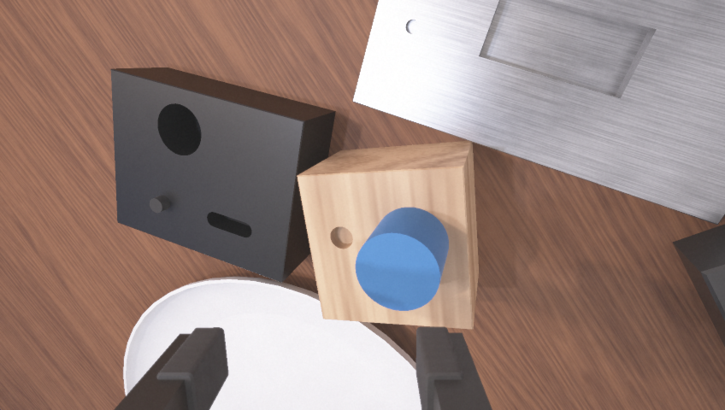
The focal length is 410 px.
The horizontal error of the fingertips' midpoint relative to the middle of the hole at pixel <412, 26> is 90 millimetres.
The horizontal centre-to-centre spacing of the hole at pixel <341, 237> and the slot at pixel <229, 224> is 71 millimetres.
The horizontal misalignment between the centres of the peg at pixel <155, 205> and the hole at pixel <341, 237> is 112 millimetres.
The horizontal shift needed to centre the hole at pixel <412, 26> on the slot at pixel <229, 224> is 134 millimetres.
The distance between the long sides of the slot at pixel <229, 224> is 9 millimetres.
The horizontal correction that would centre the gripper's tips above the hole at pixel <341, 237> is 21 millimetres.
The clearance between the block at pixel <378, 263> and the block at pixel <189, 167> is 7 millimetres.
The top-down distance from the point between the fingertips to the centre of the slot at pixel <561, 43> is 104 millimetres.
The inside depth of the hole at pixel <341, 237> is 6 millimetres.
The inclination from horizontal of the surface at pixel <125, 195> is 0 degrees.
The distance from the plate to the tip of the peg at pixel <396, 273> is 28 millimetres.
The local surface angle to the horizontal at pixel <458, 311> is 0 degrees.
